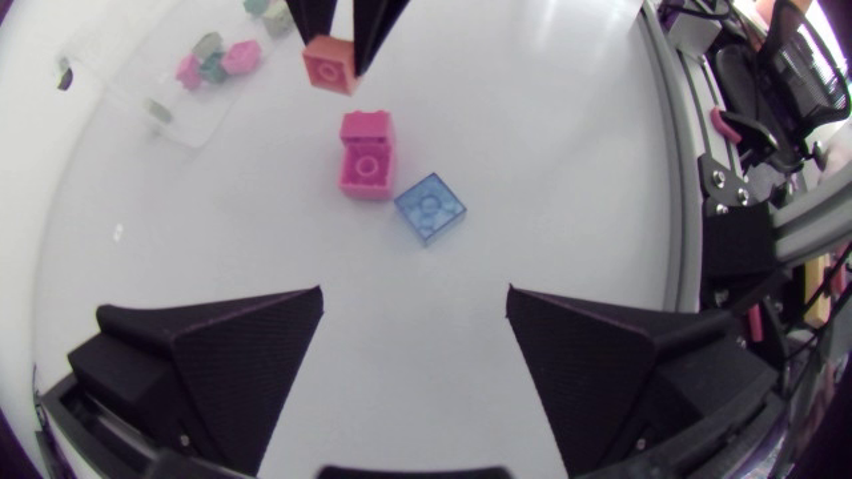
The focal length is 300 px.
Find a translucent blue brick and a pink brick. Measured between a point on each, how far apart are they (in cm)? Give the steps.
Translucent blue brick: pixel (430, 206), depth ≈ 17.6 cm
Pink brick: pixel (329, 52), depth ≈ 15.3 cm
Gap across the image ≈ 10.8 cm
Depth gap = 17.6 − 15.3 = 2.3 cm
Total distance = √(gap across the image² + depth gap²) = √(10.8² + 2.3²) = 11.0 cm
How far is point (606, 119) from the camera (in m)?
0.210
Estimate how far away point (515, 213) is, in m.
0.190
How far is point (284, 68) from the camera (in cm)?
25.2
